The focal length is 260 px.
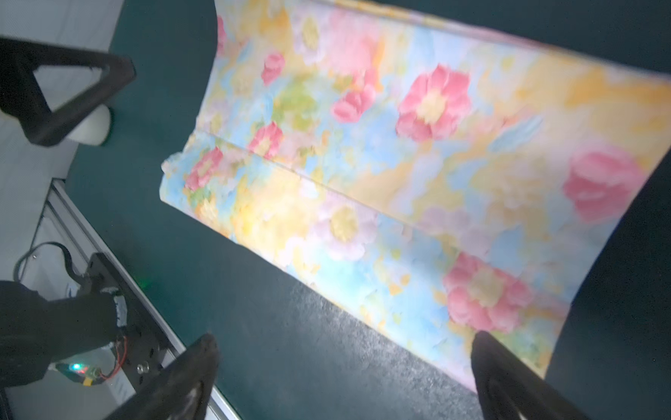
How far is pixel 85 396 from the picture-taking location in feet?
1.251

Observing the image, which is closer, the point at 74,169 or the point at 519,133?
the point at 519,133

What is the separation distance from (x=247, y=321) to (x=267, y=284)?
44 millimetres

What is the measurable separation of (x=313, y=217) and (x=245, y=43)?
182 millimetres

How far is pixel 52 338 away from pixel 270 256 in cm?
25.2

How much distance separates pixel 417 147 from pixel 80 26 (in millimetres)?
581

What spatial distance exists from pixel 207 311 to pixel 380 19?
1.035ft

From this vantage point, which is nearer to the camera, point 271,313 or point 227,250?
point 271,313

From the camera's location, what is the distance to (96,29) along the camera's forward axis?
0.432 metres

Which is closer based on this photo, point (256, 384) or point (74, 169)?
point (256, 384)

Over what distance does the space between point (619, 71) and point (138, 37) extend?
0.578 m

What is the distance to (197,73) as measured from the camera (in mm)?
330

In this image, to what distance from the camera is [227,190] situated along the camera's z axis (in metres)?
0.238

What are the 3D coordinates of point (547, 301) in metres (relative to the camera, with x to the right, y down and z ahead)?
(0.131, 0.053, 0.155)

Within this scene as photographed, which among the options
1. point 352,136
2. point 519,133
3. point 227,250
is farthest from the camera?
point 227,250

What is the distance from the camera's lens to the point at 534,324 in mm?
155

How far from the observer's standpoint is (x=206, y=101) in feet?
0.936

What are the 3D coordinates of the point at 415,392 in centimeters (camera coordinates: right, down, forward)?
(5.9, 12.6, 19.1)

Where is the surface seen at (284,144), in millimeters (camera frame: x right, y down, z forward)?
(-44, -54, 222)

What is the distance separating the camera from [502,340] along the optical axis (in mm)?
160

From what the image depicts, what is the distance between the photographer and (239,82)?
259 mm

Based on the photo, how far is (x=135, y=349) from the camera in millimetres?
315

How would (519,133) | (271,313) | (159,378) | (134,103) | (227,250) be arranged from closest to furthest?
(159,378), (519,133), (271,313), (227,250), (134,103)
